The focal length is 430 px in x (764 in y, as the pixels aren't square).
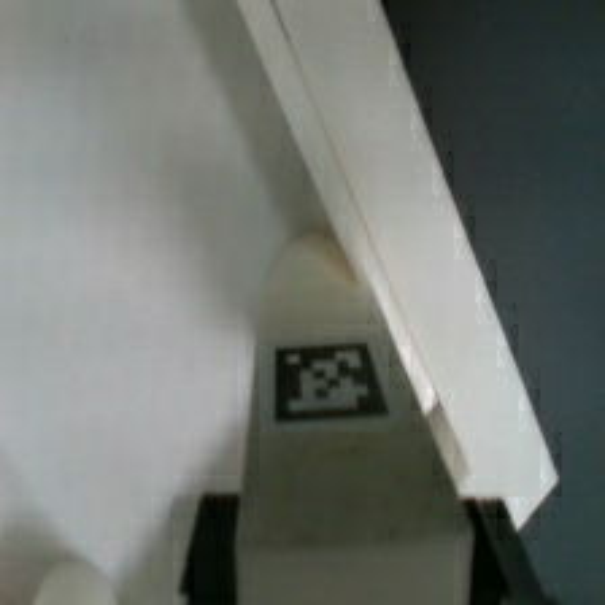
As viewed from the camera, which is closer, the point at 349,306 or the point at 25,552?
the point at 349,306

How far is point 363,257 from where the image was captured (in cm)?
11.7

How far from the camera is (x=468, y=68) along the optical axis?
13.5cm

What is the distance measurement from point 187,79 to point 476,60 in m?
0.090

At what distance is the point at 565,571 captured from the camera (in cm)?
17.1

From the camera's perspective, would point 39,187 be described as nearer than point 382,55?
No

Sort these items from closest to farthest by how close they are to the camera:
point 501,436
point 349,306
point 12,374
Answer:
point 349,306 → point 501,436 → point 12,374

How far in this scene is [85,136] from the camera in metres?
0.134

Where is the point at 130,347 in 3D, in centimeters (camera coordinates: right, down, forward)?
(-6.1, 1.0, 14.8)

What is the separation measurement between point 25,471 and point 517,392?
16.8 centimetres

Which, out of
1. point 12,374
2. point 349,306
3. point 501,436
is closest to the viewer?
point 349,306

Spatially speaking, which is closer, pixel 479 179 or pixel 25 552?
pixel 479 179

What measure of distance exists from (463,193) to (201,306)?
3.57 inches

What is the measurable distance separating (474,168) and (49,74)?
13.4 centimetres

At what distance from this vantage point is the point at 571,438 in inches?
6.29

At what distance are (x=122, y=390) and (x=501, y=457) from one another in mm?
126

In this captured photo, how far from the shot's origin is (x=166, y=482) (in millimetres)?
158

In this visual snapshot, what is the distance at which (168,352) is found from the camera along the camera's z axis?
5.85 inches

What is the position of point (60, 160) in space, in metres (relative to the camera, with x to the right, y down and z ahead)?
(-0.078, -0.024, 0.135)

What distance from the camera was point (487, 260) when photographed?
0.147 meters

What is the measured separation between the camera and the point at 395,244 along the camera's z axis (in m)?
0.115

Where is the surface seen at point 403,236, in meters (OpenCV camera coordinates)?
(0.026, -0.009, 0.114)
